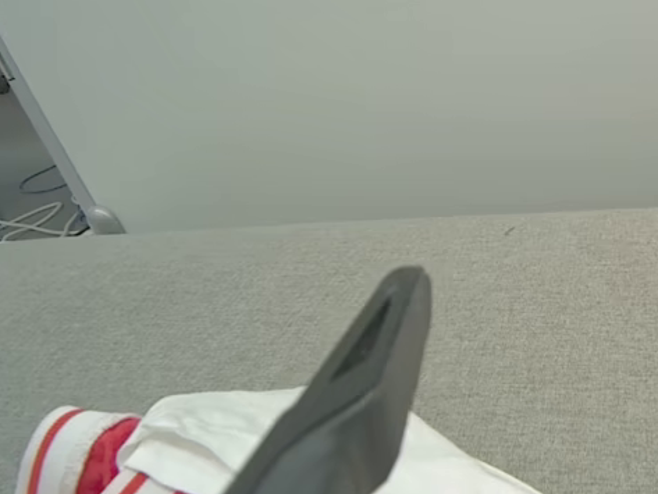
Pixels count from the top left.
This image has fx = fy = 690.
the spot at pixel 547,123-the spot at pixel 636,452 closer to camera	the spot at pixel 636,452
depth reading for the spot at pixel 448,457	26 cm
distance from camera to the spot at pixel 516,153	69 cm
